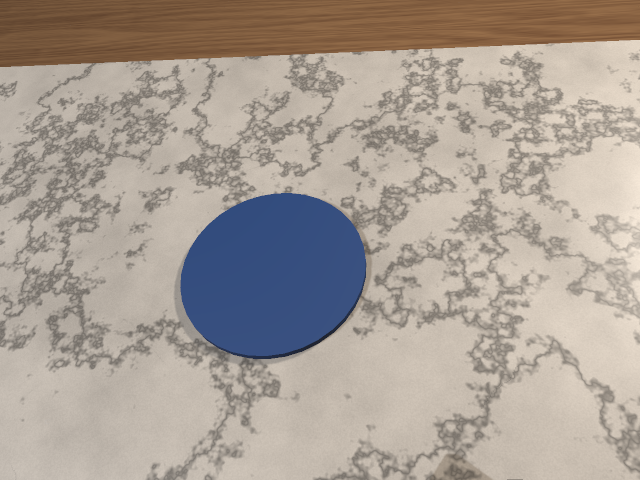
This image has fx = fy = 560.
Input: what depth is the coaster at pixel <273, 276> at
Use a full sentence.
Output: The distance from the camera to the coaster at pixel <273, 276> is 299mm.
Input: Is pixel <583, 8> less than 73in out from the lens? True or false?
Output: true
